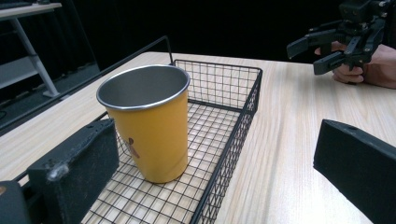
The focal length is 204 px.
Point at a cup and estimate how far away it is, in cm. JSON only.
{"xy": [149, 126], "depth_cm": 17.0}
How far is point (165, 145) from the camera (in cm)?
19.1
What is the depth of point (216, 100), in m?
0.373
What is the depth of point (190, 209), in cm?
20.8
